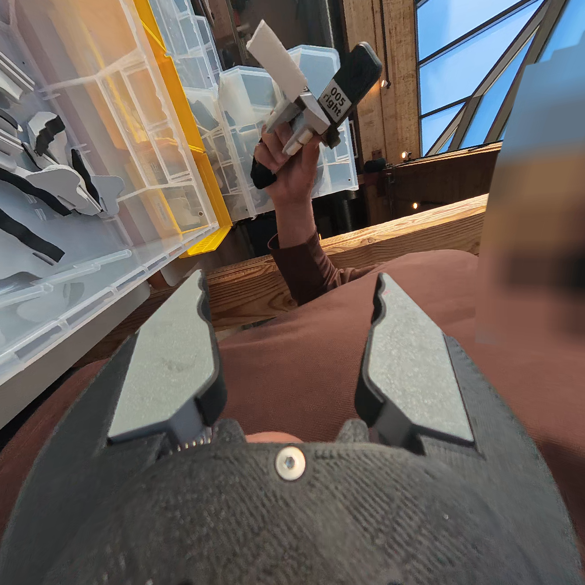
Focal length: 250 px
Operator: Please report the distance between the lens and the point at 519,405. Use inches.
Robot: 6.5 in.
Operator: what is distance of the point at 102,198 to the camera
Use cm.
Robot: 39.9 cm.
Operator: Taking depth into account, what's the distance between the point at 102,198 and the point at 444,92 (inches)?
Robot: 237.9 in.
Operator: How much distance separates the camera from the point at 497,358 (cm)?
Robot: 19.4 cm.
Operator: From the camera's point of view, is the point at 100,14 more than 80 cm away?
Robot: No.
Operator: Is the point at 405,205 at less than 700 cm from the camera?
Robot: Yes.
